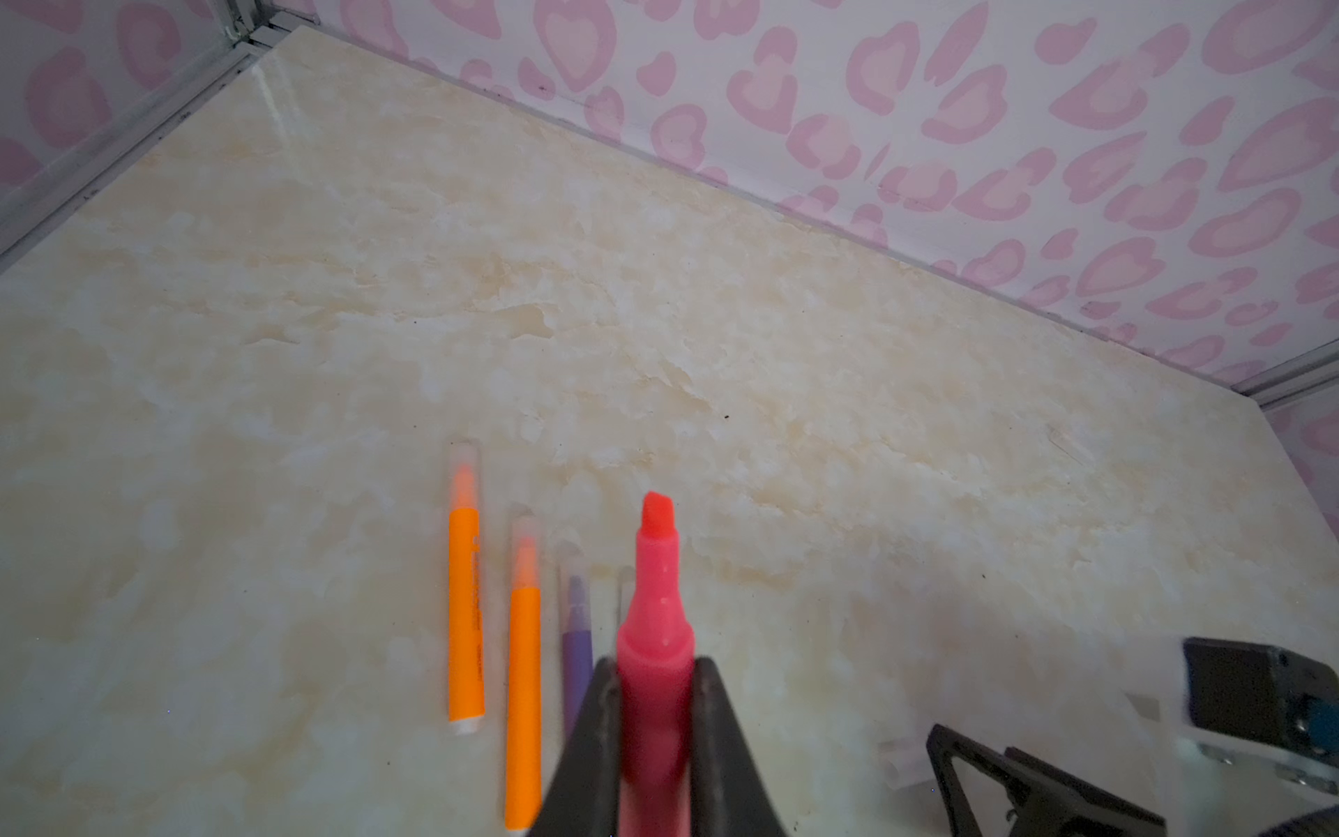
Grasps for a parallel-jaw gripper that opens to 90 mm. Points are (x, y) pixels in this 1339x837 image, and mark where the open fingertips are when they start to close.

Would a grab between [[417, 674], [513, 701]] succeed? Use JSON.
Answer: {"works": false, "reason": "blocked"}

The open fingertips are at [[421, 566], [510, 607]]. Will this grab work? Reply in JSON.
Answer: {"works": false, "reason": "blocked"}

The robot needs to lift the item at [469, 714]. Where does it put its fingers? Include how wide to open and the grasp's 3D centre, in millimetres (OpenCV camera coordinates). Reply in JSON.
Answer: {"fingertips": [[427, 588], [500, 577]], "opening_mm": 35, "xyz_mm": [-98, 80, 243]}

